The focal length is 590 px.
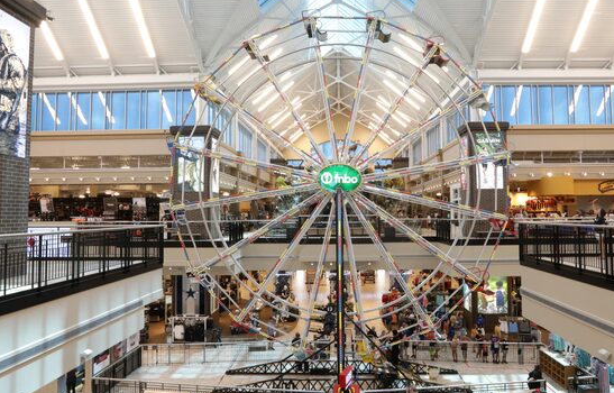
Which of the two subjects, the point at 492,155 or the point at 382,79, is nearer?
the point at 492,155

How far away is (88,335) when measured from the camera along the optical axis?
1065cm

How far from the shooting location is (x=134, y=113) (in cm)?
3045

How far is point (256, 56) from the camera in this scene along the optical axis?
1002 cm

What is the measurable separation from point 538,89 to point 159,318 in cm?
2254

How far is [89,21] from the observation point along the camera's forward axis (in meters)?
27.1

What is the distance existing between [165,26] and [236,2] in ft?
11.7

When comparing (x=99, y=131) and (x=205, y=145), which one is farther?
(x=99, y=131)

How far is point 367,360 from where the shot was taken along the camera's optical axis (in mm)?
17856

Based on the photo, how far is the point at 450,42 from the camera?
1109 inches

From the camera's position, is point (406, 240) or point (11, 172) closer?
point (11, 172)

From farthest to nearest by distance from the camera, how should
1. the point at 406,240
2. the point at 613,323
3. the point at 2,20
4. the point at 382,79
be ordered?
the point at 382,79 → the point at 406,240 → the point at 2,20 → the point at 613,323

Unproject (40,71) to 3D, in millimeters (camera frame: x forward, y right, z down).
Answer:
(30288, -13715, -6470)

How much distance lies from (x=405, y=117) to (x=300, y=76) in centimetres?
874

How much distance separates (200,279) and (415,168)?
4.14 metres

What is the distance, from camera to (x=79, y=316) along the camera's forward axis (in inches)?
408

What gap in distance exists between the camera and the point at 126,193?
3467cm

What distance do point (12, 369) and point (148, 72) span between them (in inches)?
948

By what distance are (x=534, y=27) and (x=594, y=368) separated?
630 inches

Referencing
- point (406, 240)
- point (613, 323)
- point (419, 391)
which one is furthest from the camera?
point (406, 240)

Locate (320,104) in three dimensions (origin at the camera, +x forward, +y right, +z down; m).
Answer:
(49.74, 1.16, -7.83)

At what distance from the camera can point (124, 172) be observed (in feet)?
99.4

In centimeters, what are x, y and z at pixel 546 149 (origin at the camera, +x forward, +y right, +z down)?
(2908, 1202, -235)
